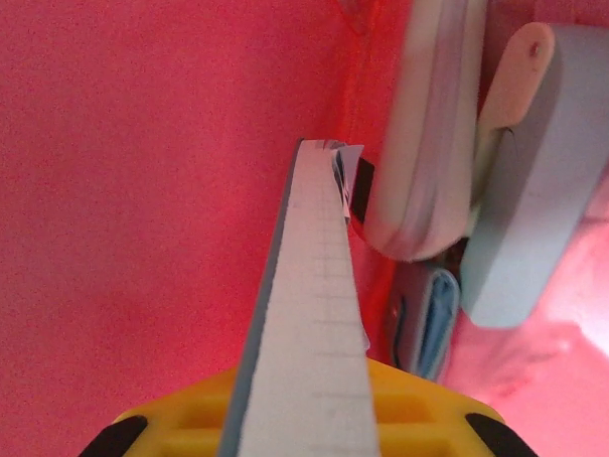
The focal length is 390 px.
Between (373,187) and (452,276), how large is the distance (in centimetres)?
6.6

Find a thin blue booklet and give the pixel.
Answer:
(308, 314)

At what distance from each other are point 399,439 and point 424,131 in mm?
161

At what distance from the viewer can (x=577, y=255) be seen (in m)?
0.181

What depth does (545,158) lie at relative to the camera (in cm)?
16.4

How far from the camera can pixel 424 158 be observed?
193 mm

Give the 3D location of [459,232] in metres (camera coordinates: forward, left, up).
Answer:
(0.200, -0.079, -0.002)

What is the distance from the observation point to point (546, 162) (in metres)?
0.164

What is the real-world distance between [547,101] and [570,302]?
10.1 centimetres

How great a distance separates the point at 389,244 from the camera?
21.8 centimetres

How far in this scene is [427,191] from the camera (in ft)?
0.639

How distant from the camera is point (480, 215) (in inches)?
7.80

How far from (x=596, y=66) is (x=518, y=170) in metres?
0.048

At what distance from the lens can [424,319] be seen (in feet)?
0.773

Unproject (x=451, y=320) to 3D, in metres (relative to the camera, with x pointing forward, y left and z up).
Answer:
(0.223, -0.083, -0.052)

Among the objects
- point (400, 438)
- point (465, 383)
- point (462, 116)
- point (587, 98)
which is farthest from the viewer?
point (465, 383)

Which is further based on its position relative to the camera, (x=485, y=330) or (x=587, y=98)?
(x=485, y=330)

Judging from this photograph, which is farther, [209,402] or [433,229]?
[433,229]
